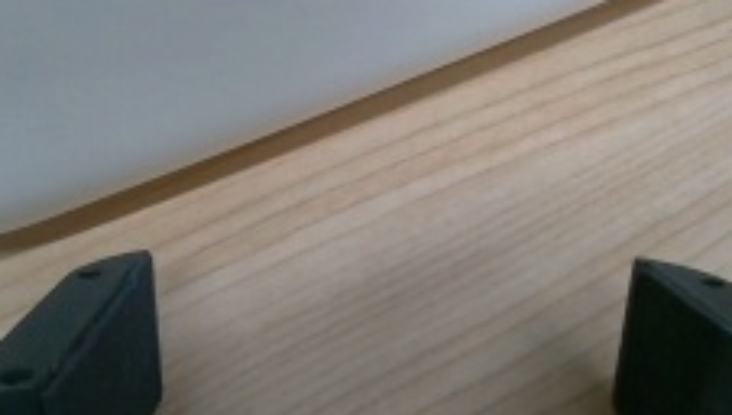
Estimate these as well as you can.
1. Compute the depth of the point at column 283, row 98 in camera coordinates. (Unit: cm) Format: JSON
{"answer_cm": 11.3}
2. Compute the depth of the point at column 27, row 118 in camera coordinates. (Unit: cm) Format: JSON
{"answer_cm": 9.2}
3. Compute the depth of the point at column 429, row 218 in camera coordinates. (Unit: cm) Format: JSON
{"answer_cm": 12.4}
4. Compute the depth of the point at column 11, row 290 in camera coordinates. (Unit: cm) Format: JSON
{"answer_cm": 11.1}
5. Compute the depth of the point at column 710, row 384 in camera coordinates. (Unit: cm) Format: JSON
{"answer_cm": 7.6}
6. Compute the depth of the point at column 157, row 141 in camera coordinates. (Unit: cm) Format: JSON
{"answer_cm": 10.7}
